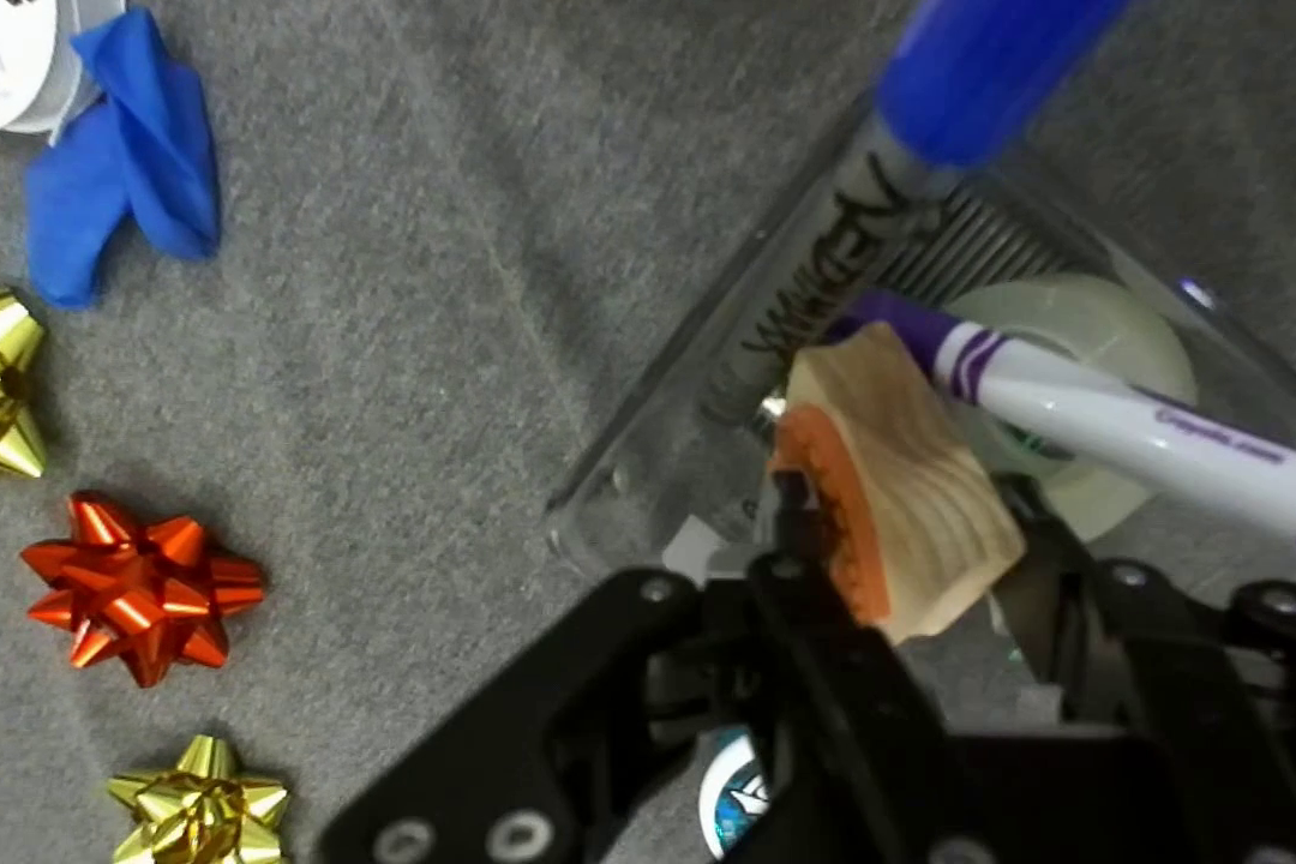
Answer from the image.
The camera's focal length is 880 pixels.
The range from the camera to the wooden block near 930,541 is 5.3 inches.
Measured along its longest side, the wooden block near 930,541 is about 1.9 inches.
